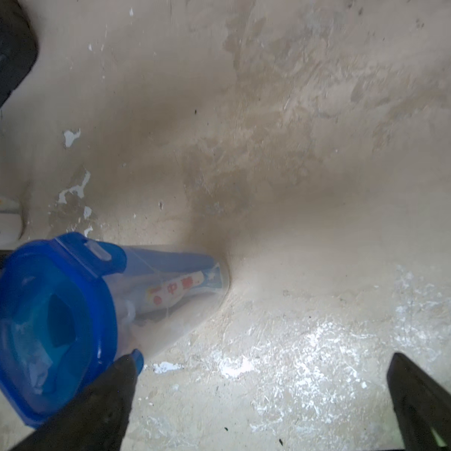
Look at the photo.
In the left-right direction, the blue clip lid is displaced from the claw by 11 centimetres to the left.
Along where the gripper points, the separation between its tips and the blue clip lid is 3 centimetres.
